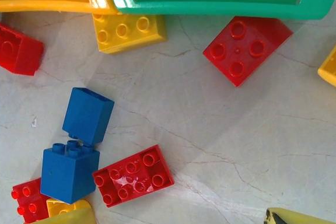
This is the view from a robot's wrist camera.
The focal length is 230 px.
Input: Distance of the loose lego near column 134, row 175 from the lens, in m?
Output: 0.174 m
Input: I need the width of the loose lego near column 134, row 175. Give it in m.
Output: 0.031 m
